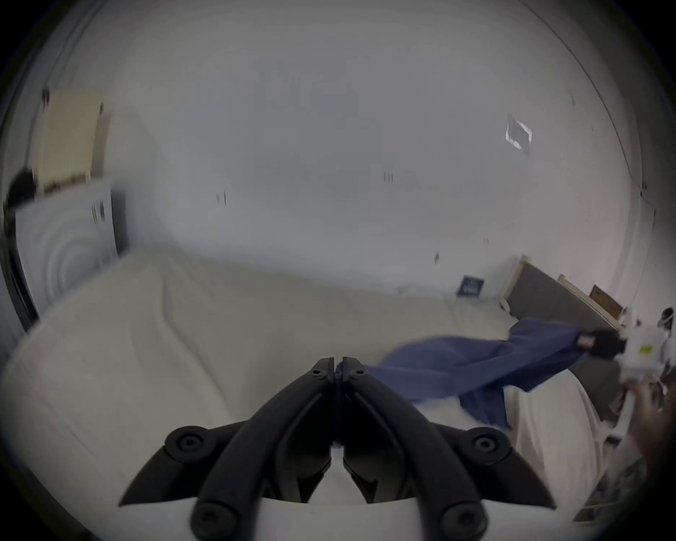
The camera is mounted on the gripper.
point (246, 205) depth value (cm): 74
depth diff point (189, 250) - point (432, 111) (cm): 17
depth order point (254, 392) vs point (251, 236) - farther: point (251, 236)
